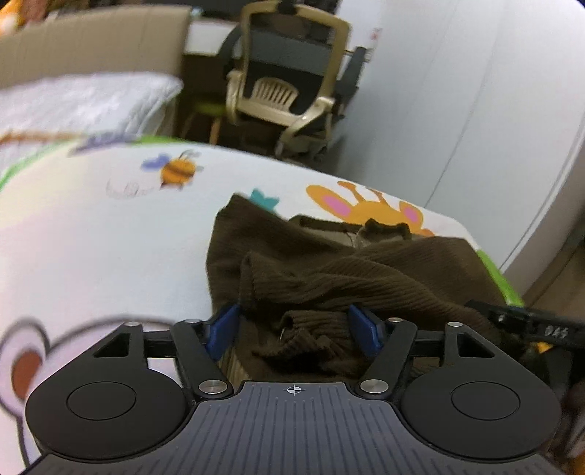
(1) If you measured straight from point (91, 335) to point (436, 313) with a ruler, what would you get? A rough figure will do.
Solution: around 21 cm
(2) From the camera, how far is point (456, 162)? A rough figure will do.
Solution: around 78 cm
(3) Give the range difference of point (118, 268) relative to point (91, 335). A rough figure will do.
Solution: around 4 cm
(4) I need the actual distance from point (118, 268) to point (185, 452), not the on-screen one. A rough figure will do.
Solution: around 17 cm
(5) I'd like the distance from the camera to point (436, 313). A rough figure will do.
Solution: around 14 cm
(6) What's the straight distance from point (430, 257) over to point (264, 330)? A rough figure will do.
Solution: around 15 cm
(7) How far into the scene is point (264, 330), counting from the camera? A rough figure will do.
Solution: around 14 cm
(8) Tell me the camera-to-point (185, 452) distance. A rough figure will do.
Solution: around 4 cm
